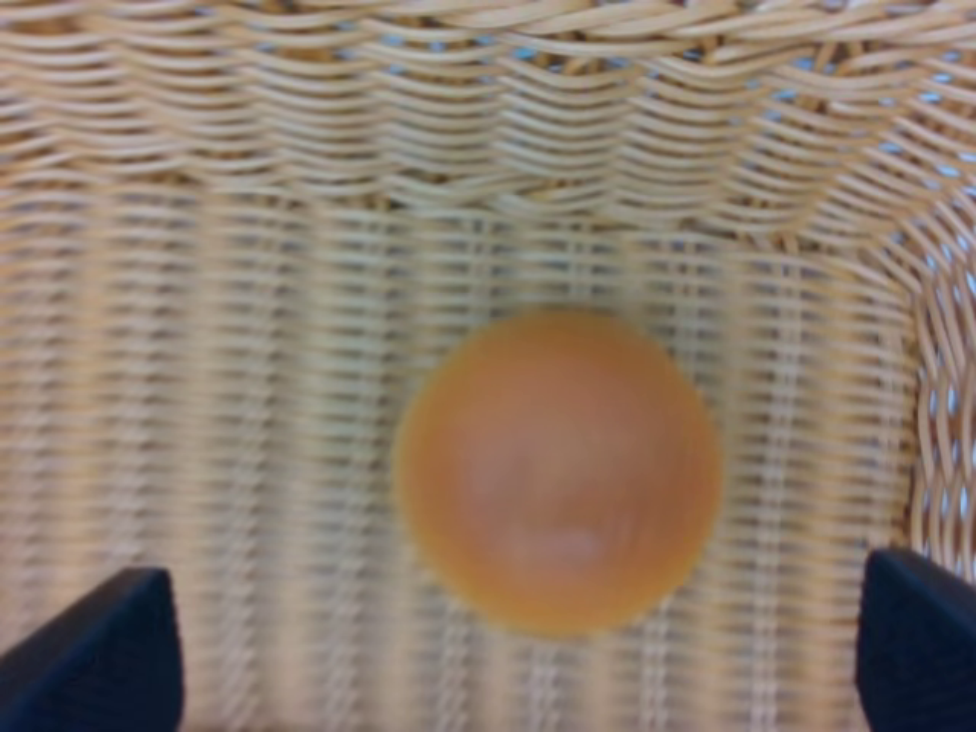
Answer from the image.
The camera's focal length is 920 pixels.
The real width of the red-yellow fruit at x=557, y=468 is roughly 67 mm.
